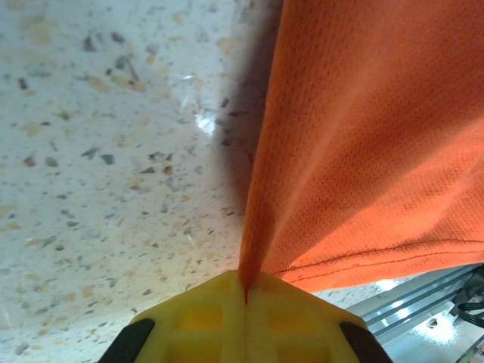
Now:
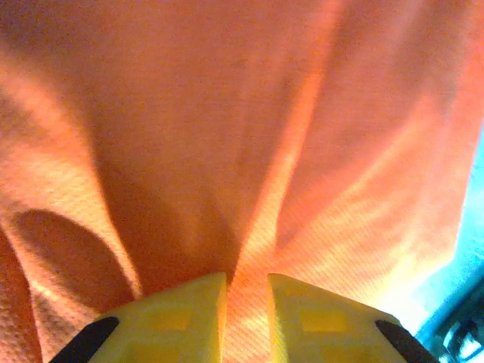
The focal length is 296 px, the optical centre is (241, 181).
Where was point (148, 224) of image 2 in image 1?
moved
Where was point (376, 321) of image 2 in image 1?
on the gripper
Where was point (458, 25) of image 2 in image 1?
out of view
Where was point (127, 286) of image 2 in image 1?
moved
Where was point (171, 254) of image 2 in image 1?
moved
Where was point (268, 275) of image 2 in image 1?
moved
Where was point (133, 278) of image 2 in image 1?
moved
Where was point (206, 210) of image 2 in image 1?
moved
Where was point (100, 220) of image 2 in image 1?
moved
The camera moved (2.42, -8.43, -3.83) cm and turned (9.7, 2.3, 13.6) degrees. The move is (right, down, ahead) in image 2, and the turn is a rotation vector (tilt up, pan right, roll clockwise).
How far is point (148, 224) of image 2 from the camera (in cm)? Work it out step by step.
Same point in image 1: it moved, so can't triangulate
Depth ~ 8.6 cm
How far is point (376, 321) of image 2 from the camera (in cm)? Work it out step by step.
Same point in image 1: it moves with the camera, so can't triangulate
Depth ~ 6.2 cm
